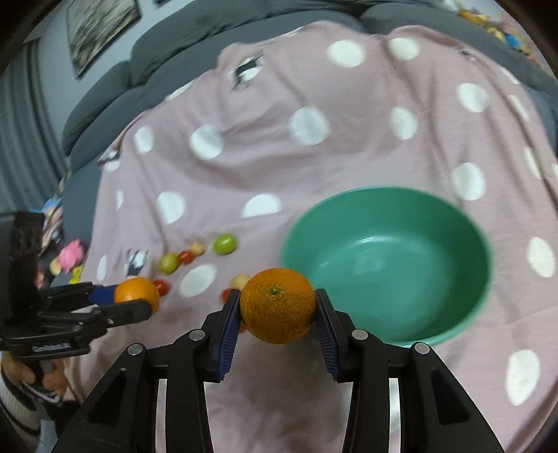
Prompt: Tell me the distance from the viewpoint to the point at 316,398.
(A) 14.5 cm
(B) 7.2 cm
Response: (A) 14.5 cm

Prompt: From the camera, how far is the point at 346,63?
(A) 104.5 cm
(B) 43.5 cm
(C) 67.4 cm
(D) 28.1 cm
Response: (D) 28.1 cm

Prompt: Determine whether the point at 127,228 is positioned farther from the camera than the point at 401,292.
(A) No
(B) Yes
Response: (B) Yes

